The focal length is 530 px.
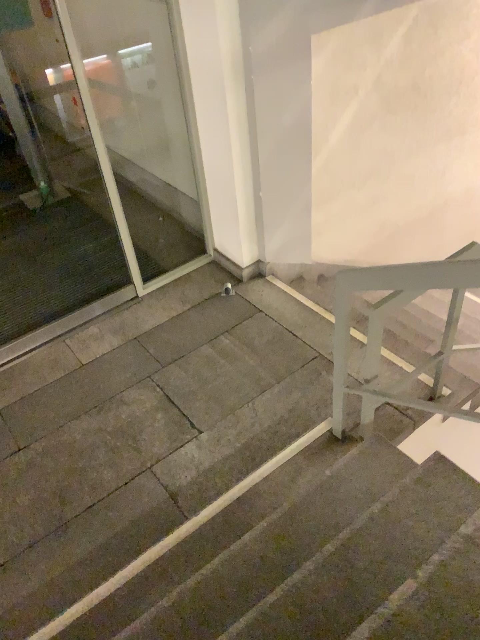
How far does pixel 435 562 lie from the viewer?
155cm

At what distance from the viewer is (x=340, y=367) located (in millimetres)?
2340

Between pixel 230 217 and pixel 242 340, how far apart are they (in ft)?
2.92

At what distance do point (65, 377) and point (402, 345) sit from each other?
2.06m

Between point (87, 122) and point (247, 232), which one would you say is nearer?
point (87, 122)

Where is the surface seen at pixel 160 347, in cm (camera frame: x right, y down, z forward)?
(-49, 21, 332)

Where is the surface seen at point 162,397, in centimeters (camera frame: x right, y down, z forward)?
(-43, 48, 300)

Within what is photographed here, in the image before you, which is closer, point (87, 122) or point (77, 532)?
point (77, 532)

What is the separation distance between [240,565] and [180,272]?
2329mm

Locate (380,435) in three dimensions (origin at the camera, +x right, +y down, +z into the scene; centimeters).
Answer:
(65, 56, 244)

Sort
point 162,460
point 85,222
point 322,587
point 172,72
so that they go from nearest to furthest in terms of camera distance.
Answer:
1. point 322,587
2. point 162,460
3. point 172,72
4. point 85,222

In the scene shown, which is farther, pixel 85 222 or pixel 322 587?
pixel 85 222

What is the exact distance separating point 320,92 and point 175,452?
2.38m

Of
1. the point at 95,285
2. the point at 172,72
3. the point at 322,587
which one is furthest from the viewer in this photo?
the point at 95,285

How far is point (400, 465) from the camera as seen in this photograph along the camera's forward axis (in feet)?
6.96

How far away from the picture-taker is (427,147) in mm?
4426

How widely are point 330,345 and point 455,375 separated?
74 centimetres

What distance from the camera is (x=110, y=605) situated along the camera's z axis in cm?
202

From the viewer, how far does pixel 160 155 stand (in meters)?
4.20

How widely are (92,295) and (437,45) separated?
3.13 metres

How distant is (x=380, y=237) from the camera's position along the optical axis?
15.0 feet

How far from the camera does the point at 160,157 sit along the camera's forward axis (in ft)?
13.8

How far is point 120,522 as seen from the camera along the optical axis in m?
2.44
